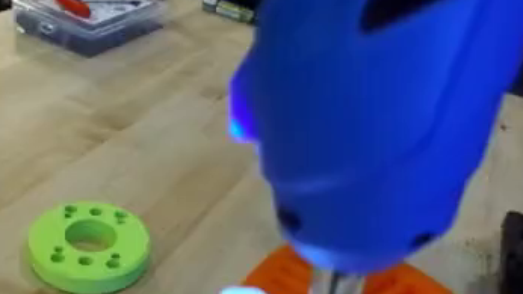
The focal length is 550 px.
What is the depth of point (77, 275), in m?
0.368
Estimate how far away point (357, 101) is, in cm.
8.3
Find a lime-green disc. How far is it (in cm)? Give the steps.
Location: (88, 241)
Endpoints: (27, 248), (148, 248)
Apparent size = 148 − 27 = 121 px
Physical size ≈ 8.4 cm
Depth = focal length × physical size / apparent size = 550 × 8.4 / 121 = 38.2 cm
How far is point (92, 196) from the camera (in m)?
0.475
